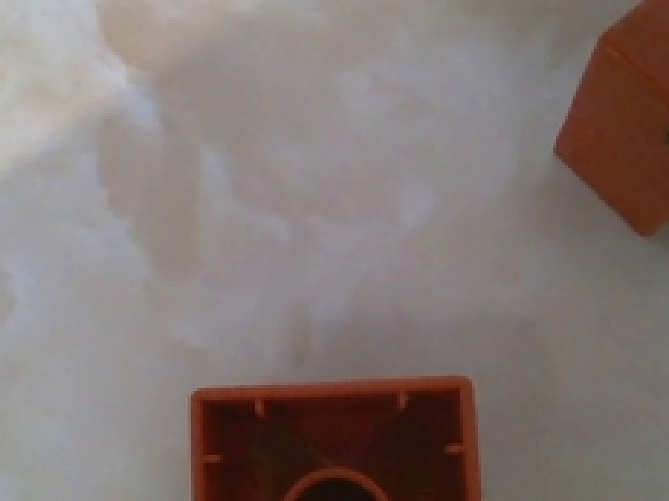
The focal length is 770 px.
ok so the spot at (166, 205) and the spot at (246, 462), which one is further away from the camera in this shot The spot at (166, 205).
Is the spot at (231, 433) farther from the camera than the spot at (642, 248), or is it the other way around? The spot at (642, 248).
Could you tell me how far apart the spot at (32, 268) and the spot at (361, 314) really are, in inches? 2.1 inches.
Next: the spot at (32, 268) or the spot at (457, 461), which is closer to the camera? The spot at (457, 461).
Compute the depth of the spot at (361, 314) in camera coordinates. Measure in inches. 4.4 inches.
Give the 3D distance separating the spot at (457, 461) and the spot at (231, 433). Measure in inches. 1.0 inches.
